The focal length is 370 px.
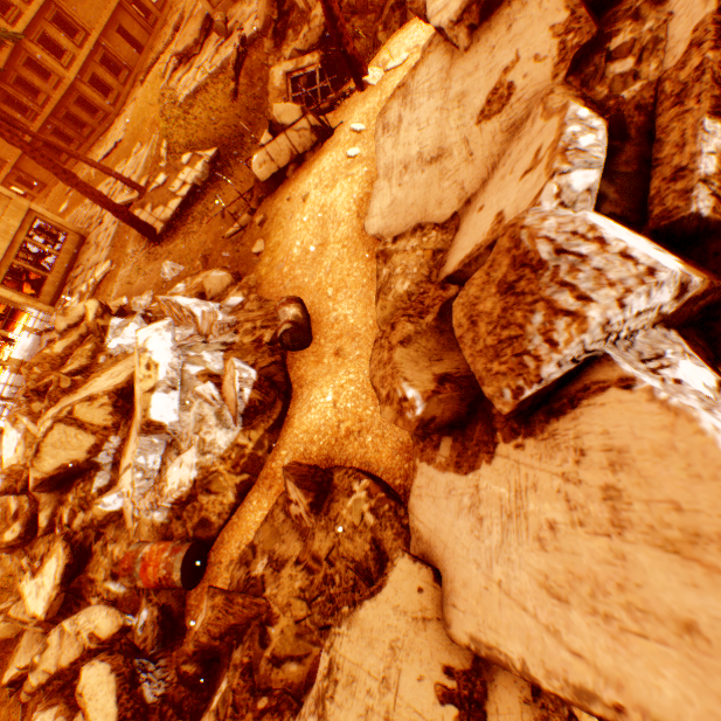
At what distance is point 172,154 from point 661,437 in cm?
1954

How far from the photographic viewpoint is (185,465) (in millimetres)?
5425

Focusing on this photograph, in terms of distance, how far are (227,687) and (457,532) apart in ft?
9.25

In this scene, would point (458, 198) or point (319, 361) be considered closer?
point (458, 198)

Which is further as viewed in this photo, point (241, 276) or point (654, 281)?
point (241, 276)

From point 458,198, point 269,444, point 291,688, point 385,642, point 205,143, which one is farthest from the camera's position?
point 205,143

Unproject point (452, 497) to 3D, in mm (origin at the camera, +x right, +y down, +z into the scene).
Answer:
(819, 1208, 3310)

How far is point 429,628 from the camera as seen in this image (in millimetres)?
2893

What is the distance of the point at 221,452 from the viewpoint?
17.5 feet

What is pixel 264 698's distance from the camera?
11.4 feet

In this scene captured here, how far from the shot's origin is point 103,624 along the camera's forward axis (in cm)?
486

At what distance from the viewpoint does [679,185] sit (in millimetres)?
2763

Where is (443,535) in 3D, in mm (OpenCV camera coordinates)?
(722, 1519, 3249)

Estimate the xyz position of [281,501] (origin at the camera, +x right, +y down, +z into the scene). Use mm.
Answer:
(-1064, 1894, 5052)

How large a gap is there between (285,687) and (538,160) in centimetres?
525

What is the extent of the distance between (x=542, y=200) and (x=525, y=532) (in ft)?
7.84

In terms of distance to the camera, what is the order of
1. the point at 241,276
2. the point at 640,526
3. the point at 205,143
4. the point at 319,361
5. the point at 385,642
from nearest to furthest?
the point at 640,526 < the point at 385,642 < the point at 319,361 < the point at 241,276 < the point at 205,143

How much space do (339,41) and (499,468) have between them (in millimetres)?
8932

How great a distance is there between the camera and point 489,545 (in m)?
2.71

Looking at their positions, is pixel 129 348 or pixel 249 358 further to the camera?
pixel 129 348

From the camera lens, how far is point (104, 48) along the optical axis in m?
29.4

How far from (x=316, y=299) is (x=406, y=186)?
2372mm

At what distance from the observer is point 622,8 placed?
3.76 m
